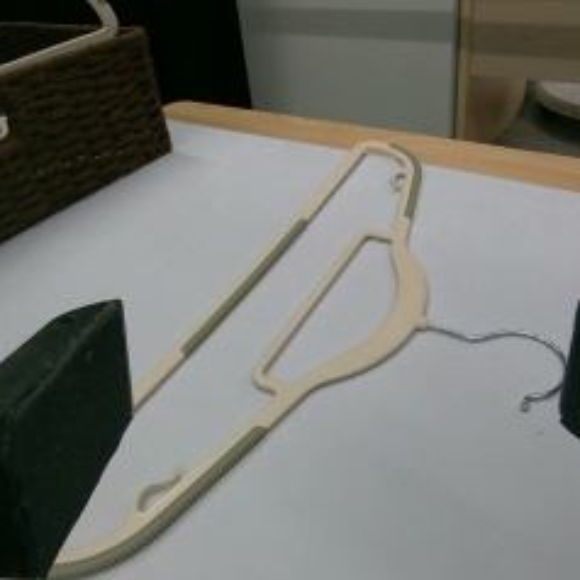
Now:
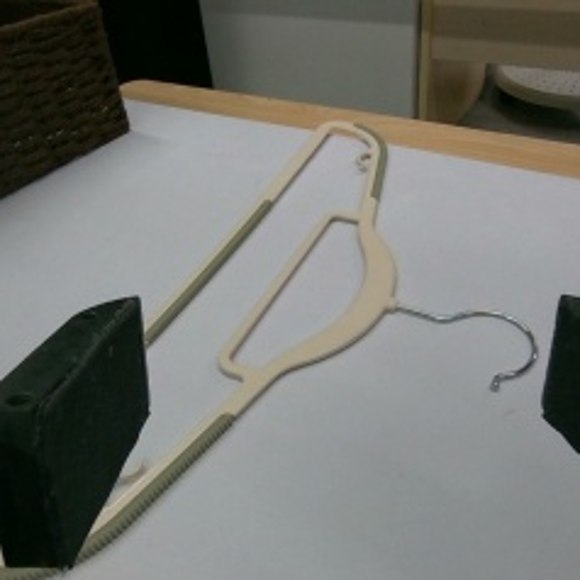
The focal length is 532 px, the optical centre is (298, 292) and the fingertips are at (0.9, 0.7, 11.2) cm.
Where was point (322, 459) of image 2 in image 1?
[352, 474]
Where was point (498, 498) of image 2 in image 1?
[528, 519]
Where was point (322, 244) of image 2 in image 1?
[355, 263]
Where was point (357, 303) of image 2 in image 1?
[388, 321]
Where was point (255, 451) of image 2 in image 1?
[286, 463]
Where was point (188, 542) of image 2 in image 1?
[220, 549]
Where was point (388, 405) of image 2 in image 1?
[418, 423]
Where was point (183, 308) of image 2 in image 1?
[219, 324]
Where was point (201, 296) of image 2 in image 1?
[235, 312]
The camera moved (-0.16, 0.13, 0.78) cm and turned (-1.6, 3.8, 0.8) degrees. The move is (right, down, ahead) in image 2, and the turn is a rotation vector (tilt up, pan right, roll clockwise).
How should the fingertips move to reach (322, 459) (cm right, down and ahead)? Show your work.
Match in image 1: (352, 474)
Lens distortion: small
With the camera's turn undone = (352, 474) rotated by (1.6, -3.8, -0.8) degrees = (319, 456)
Parallax in x = 319 − 322 = -3 px, too small to triangulate
Estimated depth ≈ 23.3 cm
Right of the camera = (x − centre x) × depth ÷ focal length = (322 − 298) × 23.3 ÷ 532 = 1.1 cm
Down from the camera = (y − centre y) × depth ÷ focal length = (459 − 292) × 23.3 ÷ 532 = 7.3 cm
Offset = (right, down, depth) − fingertips = (1.1, 7.3, 23.3) − (0.9, 0.7, 11.2) = (0.2, 6.6, 12.1) cm
Between the fingers? no
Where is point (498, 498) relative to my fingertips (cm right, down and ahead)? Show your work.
Match in image 1: (528, 519)
Lens distortion: small, but there's too little parallax to triangulate reliably
Estimated depth ≈ 21.1 cm
Right of the camera = (x − centre x) × depth ÷ focal length = (498 − 298) × 21.1 ÷ 532 = 7.9 cm
Down from the camera = (y − centre y) × depth ÷ focal length = (498 − 292) × 21.1 ÷ 532 = 8.2 cm
Offset = (right, down, depth) − fingertips = (7.9, 8.2, 21.1) − (0.9, 0.7, 11.2) = (7.0, 7.5, 9.9) cm
Between the fingers? no
